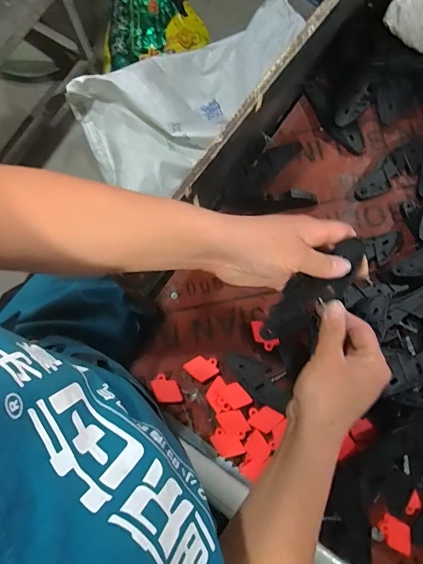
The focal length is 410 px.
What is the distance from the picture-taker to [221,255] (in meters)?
0.324

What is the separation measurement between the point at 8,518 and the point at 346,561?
0.451 m

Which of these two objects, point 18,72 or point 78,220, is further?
point 18,72

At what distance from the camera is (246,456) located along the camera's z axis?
0.493 metres

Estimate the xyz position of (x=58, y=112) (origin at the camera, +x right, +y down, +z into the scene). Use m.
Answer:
(-0.499, -0.549, 1.324)

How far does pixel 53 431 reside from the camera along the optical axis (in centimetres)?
23.8

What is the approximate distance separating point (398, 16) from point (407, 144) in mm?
160

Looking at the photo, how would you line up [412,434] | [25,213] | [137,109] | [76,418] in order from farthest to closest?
[137,109], [412,434], [25,213], [76,418]

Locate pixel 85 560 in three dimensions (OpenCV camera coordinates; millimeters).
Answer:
(-60, 133, 194)

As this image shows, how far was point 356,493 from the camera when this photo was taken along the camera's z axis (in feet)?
1.572

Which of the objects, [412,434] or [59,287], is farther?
[59,287]

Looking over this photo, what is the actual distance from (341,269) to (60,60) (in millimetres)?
1398

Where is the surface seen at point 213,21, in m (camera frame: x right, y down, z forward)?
(0.007, -0.946, 1.483)

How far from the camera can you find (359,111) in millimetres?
564

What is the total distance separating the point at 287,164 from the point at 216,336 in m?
0.261

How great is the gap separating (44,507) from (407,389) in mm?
416

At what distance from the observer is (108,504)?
22.9 centimetres

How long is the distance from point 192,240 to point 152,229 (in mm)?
33

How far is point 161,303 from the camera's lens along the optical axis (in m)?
0.537

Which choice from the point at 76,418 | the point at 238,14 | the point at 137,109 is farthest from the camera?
the point at 238,14

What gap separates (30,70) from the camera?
1372 mm

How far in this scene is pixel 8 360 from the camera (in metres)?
0.236

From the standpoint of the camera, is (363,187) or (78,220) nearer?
(78,220)
